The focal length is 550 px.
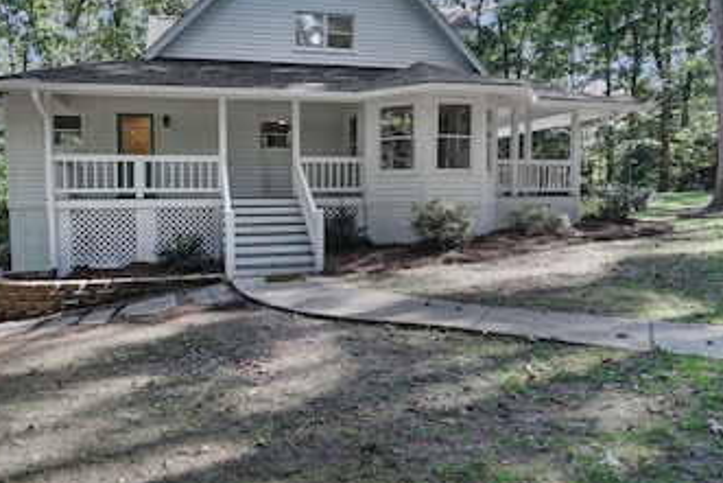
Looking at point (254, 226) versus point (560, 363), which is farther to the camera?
point (254, 226)

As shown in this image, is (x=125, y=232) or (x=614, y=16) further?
(x=614, y=16)

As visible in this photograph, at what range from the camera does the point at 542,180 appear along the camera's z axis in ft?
48.0

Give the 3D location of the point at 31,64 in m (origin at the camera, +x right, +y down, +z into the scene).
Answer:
(-17.46, -9.31, 26.90)

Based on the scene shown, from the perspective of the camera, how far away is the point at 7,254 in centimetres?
1137

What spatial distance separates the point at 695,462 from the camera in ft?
12.1

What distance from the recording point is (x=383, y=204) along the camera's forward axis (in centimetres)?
1251

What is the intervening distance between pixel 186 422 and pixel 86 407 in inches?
41.9

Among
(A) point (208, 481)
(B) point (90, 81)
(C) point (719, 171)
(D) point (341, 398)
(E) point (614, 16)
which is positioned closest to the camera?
(A) point (208, 481)

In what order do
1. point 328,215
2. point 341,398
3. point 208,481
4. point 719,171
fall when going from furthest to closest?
point 719,171, point 328,215, point 341,398, point 208,481

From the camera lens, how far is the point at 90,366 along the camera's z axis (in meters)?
5.67

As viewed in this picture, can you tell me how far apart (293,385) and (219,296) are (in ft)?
13.2

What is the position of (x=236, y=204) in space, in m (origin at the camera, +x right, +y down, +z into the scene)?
(-2.67, -0.77, 11.26)

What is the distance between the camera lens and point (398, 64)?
14.8m

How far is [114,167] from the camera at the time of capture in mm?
10687

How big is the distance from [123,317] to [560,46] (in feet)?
81.8

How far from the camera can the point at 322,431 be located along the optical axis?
13.4ft

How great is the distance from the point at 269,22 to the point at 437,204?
661 cm

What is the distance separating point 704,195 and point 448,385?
2187 cm

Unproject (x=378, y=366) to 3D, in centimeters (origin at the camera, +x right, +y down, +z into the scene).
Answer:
(12, 118, 538)

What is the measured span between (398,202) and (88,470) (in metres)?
9.54

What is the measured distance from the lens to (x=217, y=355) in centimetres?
587

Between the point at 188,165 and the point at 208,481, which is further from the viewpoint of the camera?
the point at 188,165
